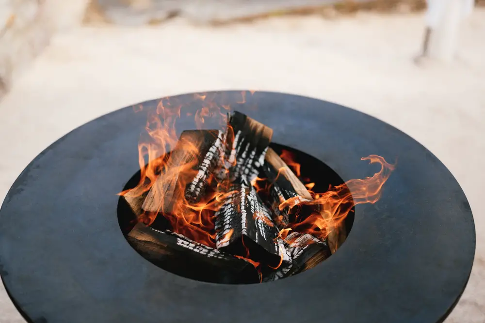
Looking at this photo, is pixel (442, 277) farther from the camera than pixel (152, 148)? (yes/no)
Answer: No
depth from camera for the circular opening located at (226, 263)
Give it in metres. Tell me briefly.
Answer: Roughly 1.43 m.
Which sits closer to the camera, pixel (321, 166) or the burning log located at (190, 257), in this frame? Tell me briefly.
Answer: The nearer one is the burning log located at (190, 257).
Tell me how far it is between the circular opening located at (226, 263) and the burning log located at (190, 257). Give it in metres. Tell me briefly.
Answer: Somewhere around 0.07 m.
How far is pixel (152, 148) located from pixel (208, 189)? Give it in metres. Tell me briefly.
Answer: roughly 0.17 m
Estimate how far from the lens pixel (208, 189) is. Give it in metres. Tell me briefly.
Answer: 1.76 m from the camera.
how far pixel (442, 277) from pixel (321, 166)
Give it in metres. Tell me briefly.
Answer: That's roughly 0.44 m.
